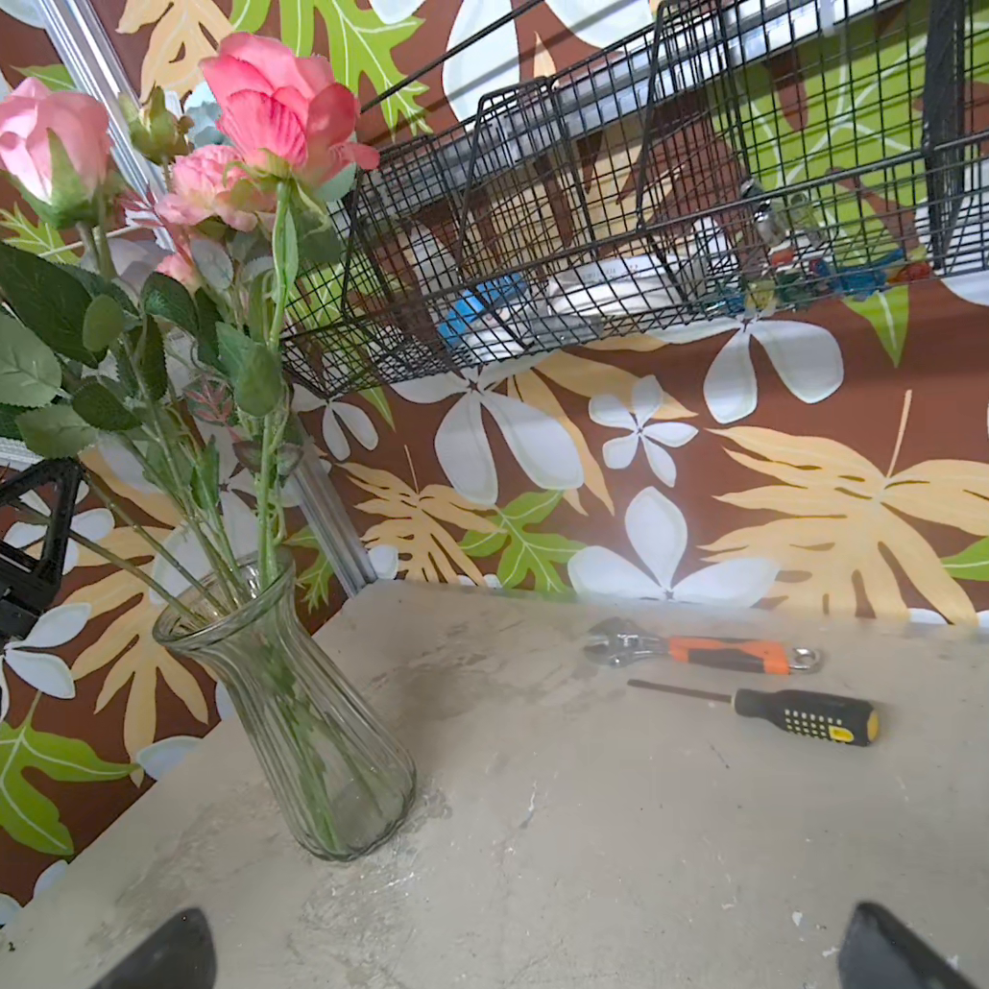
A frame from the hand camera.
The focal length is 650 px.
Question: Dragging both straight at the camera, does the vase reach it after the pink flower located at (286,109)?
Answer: yes

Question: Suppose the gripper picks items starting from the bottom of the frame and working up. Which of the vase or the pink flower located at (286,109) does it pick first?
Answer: the vase

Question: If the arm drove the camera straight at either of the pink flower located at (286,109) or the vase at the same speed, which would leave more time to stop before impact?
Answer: the vase

